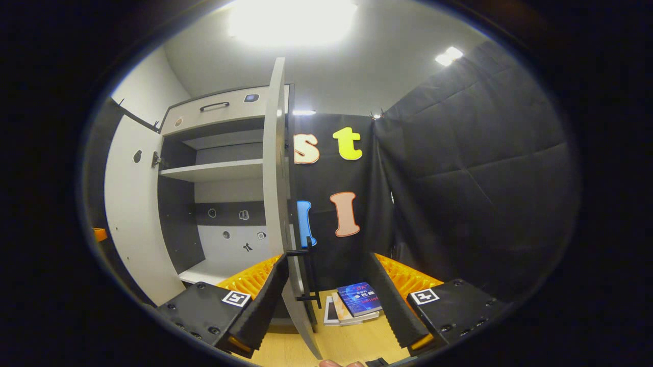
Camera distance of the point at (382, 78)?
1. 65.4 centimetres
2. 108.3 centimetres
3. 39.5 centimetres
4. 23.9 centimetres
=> 2
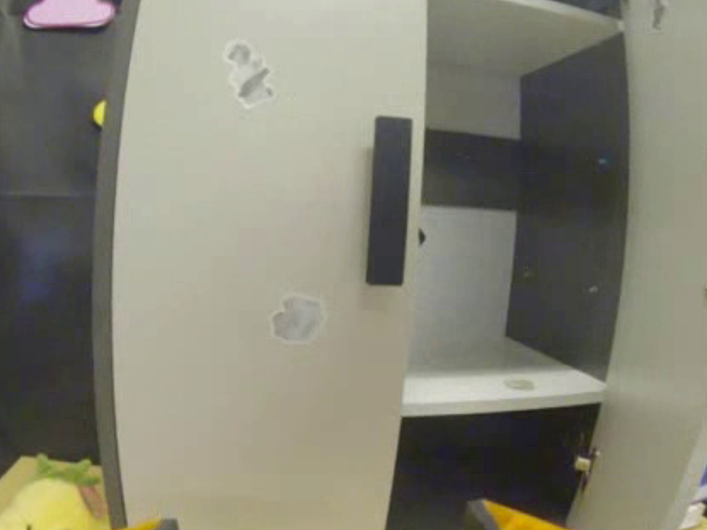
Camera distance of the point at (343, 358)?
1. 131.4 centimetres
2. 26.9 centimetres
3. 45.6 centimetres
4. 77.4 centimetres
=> 3
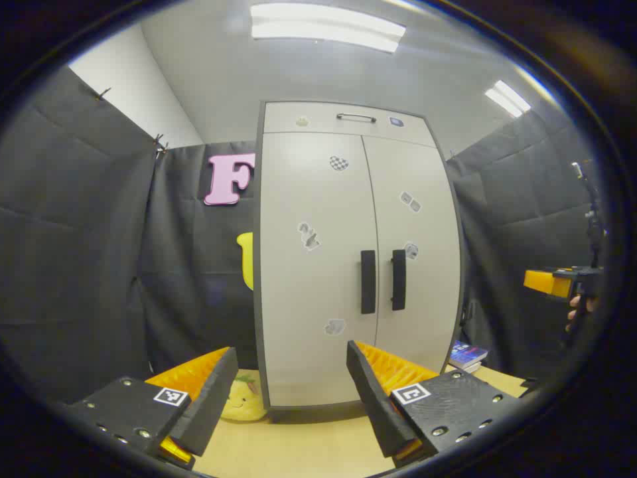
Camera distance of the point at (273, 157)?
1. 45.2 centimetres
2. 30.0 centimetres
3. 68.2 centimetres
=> 1
